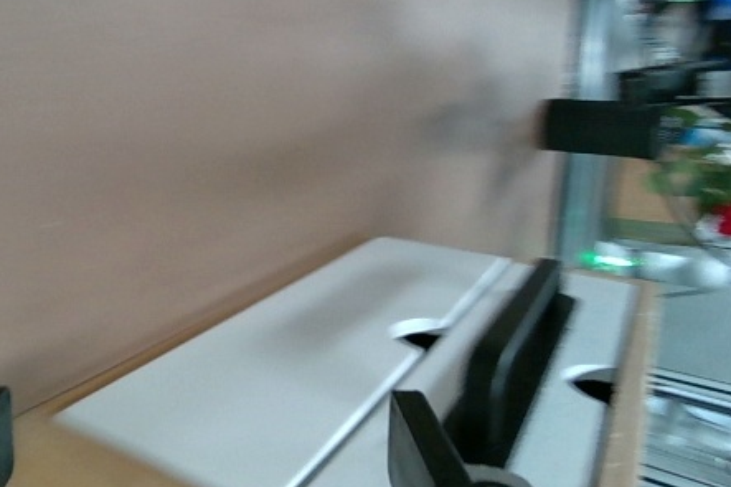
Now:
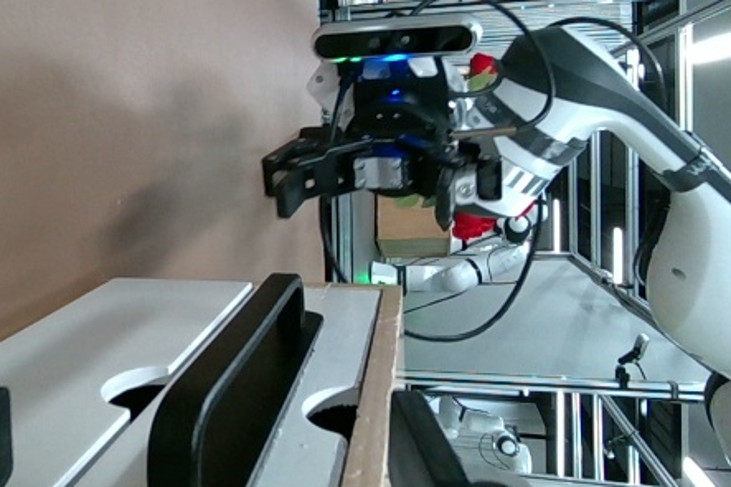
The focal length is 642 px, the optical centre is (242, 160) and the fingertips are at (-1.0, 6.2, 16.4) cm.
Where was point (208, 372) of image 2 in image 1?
[503, 332]
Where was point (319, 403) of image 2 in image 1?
[578, 374]
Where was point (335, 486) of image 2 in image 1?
[597, 439]
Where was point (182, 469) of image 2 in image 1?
[484, 400]
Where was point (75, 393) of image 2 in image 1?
[369, 330]
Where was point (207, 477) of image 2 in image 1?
[502, 411]
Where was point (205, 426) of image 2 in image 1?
[508, 373]
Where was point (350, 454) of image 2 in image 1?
[609, 419]
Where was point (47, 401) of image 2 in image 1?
[349, 332]
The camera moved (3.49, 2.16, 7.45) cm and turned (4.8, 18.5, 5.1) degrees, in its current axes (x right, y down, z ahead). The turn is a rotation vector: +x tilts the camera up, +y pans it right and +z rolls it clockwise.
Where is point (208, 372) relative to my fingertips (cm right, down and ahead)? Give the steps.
Same point in image 1: (503, 332)
Lens distortion: small
Corrected for the turn = (503, 332) rotated by (-4.8, -18.5, -5.1) degrees = (302, 362)
Disparity in x = 302 - 208 = 94 px
Pixels from centre = 302 - 242 = 60 px
Depth = (focal length * move right - pixels from centre * move ahead) / disparity = (642 * 3.49 - 60 * 7.45) / 94 = (2240.58 - 447) / 94 = 1793.58 / 94 = 19.1 cm
Right of the camera = (x - centre x) * depth / focal length = (208 - 242) * 19.1 / 642 = -1.0 cm
Down from the camera = (y - centre y) * depth / focal length = (372 - 160) * 19.1 / 642 = 6.3 cm
Offset = (right, down, depth) - fingertips = (-1.0, 6.3, 19.1) - (-1.0, 6.2, 16.4) = (0.0, 0.1, 2.7) cm
Would closing now pinch that exact spot? no
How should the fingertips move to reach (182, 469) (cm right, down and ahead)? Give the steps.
Same point in image 1: (484, 400)
Lens distortion: small
Corrected for the turn = (484, 400) rotated by (-4.8, -18.5, -5.1) degrees = (292, 431)
Disparity in x = 292 - 182 = 110 px
Pixels from centre = 292 - 242 = 50 px
Depth = (focal length * move right - pixels from centre * move ahead) / disparity = (642 * 3.49 - 50 * 7.45) / 110 = (2240.58 - 372.5) / 110 = 1868.08 / 110 = 17.0 cm
Right of the camera = (x - centre x) * depth / focal length = (182 - 242) * 17.0 / 642 = -1.6 cm
Down from the camera = (y - centre y) * depth / focal length = (469 - 160) * 17.0 / 642 = 8.2 cm
Offset = (right, down, depth) - fingertips = (-1.6, 8.2, 17.0) - (-1.0, 6.2, 16.4) = (-0.6, 2.0, 0.6) cm
Would closing now pinch that exact spot? no
